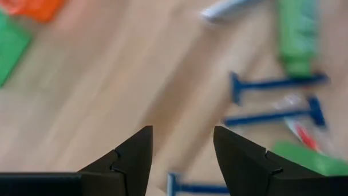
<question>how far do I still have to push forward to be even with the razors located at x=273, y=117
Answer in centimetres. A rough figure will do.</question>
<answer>Still 12 cm.</answer>
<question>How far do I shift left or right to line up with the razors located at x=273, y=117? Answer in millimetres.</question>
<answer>My estimate is 124 mm right.</answer>
